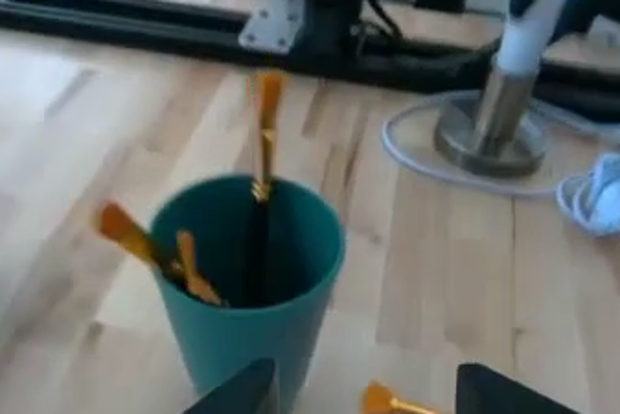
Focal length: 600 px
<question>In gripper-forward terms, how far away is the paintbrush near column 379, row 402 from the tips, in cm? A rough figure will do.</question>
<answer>Around 20 centimetres forward.</answer>
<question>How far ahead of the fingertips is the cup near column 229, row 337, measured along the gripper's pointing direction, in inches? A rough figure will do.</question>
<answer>5 inches in the pointing direction.</answer>
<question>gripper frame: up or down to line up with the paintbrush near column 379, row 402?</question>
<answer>Go down.</answer>
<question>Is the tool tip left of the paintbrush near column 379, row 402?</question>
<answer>yes</answer>
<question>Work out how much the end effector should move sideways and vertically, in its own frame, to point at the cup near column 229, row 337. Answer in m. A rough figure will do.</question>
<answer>Shift 0.05 metres left and 0.05 metres down.</answer>
